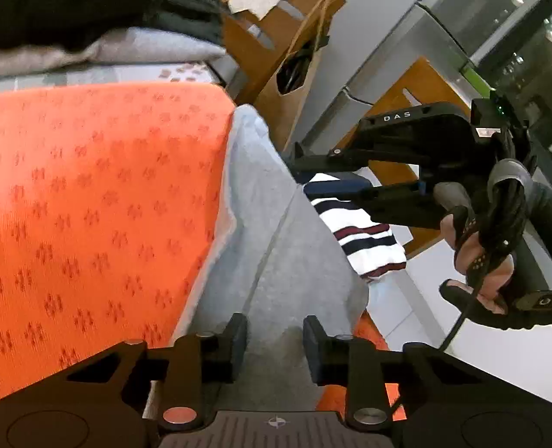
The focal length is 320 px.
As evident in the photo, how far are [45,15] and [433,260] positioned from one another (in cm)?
159.5

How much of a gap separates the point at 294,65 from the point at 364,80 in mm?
310

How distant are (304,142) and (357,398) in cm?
109.8

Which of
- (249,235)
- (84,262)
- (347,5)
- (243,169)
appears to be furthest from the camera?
(347,5)

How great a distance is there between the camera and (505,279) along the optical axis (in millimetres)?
156

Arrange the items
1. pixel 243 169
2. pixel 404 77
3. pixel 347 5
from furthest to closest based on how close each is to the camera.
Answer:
pixel 347 5 > pixel 404 77 > pixel 243 169

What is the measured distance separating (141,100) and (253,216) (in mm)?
144

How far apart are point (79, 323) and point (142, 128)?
15.3cm

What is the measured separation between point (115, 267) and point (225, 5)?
95.1 cm

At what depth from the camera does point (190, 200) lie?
21.1cm

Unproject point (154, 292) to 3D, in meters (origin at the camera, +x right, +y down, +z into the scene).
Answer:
(-0.065, 0.036, 0.162)

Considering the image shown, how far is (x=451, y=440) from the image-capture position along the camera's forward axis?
45mm

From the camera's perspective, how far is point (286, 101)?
67.9cm

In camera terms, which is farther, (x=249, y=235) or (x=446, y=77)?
(x=446, y=77)

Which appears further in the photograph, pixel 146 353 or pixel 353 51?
pixel 353 51

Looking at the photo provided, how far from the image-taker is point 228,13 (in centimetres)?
82.1

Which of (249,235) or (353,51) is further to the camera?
(353,51)

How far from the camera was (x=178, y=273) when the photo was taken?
0.176 meters

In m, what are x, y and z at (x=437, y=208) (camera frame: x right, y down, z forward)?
(0.135, -0.014, 0.248)

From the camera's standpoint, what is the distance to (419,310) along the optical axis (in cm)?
149.1

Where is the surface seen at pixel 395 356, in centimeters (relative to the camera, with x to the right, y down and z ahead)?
(3.6, 3.9, 8.6)

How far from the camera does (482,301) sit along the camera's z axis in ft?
0.573

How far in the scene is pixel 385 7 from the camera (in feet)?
2.533
